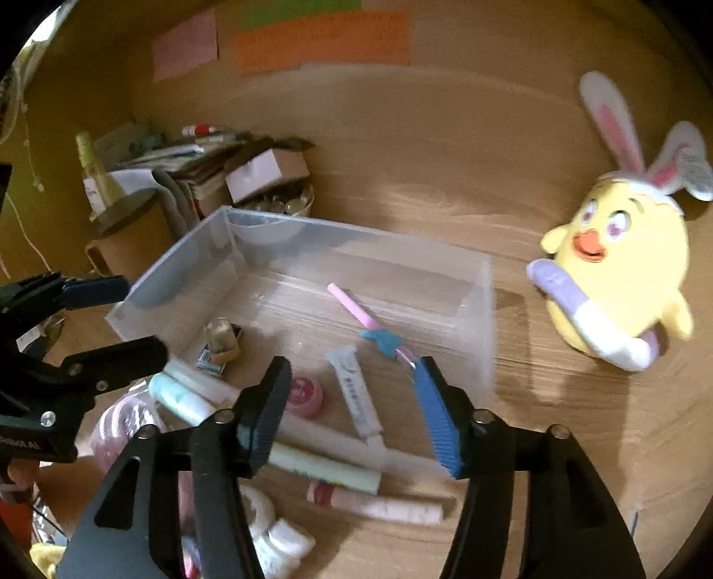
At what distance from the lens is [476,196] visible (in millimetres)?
278

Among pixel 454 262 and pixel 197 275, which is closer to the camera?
pixel 454 262

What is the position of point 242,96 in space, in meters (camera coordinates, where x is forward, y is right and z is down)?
(0.263, -0.139, -0.254)

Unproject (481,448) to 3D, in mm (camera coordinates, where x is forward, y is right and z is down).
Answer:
(62, 36, 43)

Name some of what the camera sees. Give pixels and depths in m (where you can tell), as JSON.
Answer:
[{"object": "clear plastic bin", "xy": [356, 234]}, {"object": "white tube", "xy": [356, 391], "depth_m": 0.184}, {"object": "small amber glass bottle", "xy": [221, 339]}, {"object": "round red jar", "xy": [305, 394], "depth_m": 0.182}, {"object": "blue bow", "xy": [383, 342], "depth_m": 0.216}]

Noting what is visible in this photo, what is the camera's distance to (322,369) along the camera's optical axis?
0.694 feet

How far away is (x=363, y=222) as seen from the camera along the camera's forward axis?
0.35 meters

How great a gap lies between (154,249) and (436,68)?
1.117 ft

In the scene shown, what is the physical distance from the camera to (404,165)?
0.924 ft

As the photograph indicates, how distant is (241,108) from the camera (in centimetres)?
27.6

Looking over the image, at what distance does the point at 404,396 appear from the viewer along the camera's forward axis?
0.638 feet

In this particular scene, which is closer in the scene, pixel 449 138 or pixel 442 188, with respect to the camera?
pixel 449 138

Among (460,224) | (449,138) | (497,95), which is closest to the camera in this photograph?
(497,95)

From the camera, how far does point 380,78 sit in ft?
0.72

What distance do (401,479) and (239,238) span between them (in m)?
0.27

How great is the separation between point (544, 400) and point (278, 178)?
1.086 feet

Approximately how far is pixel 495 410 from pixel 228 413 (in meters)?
0.19

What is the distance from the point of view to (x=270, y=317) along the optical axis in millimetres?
252
